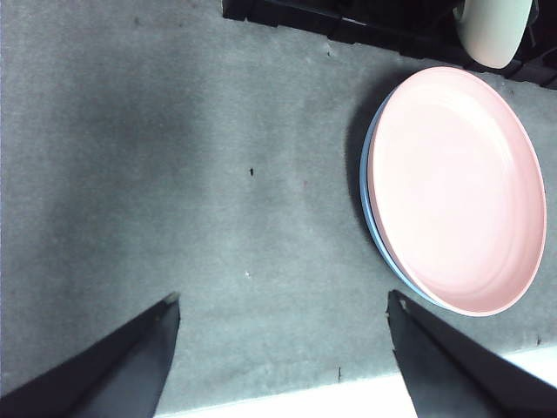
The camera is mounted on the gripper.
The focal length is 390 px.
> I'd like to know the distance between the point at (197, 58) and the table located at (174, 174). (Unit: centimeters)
8.5 centimeters
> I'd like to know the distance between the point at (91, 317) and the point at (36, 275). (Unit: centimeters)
3.8 centimeters
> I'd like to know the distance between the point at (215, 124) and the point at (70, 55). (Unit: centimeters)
9.6 centimeters
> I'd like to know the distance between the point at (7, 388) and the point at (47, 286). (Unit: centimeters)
5.6 centimeters
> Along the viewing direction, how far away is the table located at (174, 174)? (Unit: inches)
10.2 inches
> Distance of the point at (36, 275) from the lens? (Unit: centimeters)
22.1 centimeters
